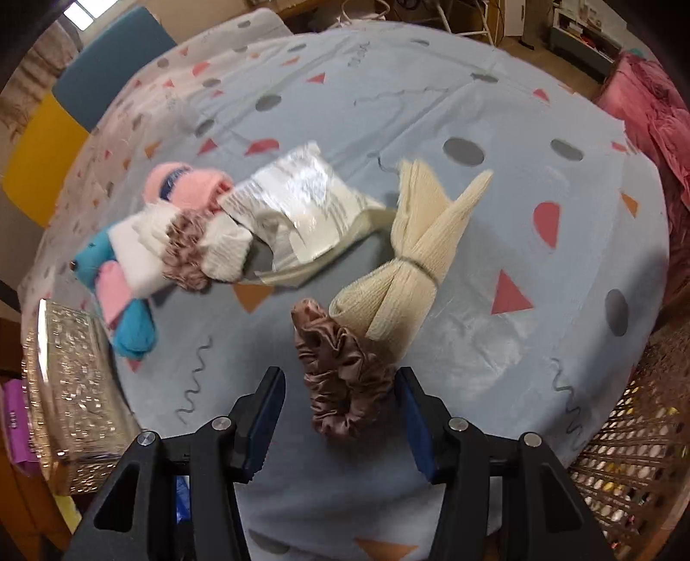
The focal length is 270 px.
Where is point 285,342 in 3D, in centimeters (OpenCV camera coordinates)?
(-3.0, 2.3, 14.4)

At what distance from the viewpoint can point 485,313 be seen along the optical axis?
0.394 ft

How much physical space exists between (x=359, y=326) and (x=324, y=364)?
0.069ft

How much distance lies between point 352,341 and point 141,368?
0.608 feet

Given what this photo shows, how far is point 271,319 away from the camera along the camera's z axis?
0.150 meters

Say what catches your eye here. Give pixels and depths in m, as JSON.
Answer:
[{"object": "cream folded cloth", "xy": [410, 276], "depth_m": 0.098}, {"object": "brown satin scrunchie", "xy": [340, 375], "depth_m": 0.106}, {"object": "plastic packet", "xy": [298, 207], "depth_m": 0.125}]

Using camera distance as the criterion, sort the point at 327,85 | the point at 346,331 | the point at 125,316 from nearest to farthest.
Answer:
the point at 346,331, the point at 125,316, the point at 327,85

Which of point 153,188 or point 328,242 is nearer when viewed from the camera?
point 328,242

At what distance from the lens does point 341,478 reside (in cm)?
11.6

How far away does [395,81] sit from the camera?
0.601 ft

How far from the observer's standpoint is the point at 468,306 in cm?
12.3

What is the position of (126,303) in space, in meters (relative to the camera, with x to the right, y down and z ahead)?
(-0.180, 0.001, 0.171)

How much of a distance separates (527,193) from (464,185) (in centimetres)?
4.5

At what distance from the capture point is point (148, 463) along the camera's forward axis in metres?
0.050

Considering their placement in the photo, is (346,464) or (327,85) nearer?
(346,464)

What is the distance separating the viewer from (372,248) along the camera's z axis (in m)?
0.146

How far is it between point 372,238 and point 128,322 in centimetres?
20.1

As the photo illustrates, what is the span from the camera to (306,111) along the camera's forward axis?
0.645ft
